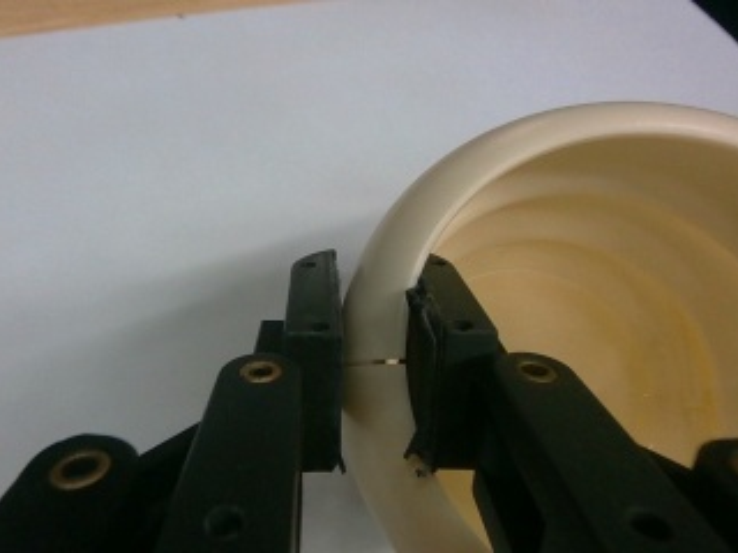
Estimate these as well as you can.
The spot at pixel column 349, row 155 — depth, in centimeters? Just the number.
24.0
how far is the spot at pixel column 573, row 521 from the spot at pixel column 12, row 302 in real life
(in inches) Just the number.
7.1
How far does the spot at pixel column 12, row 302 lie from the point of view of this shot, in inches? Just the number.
6.3
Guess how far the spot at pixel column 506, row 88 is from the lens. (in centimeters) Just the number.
30.2
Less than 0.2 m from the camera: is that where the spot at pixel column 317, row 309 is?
Yes.
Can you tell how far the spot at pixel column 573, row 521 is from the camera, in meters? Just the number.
0.050
